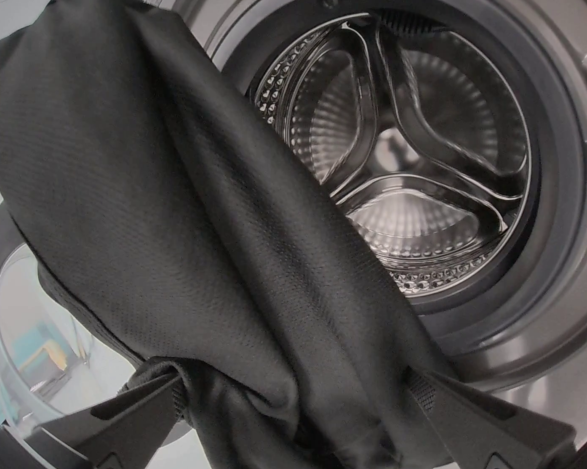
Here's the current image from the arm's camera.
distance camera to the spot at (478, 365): 13.4 cm
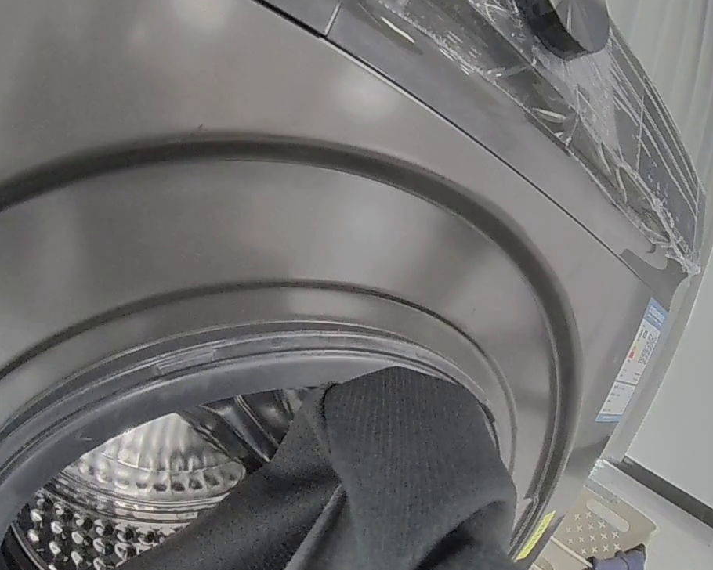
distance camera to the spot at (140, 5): 8.8 cm
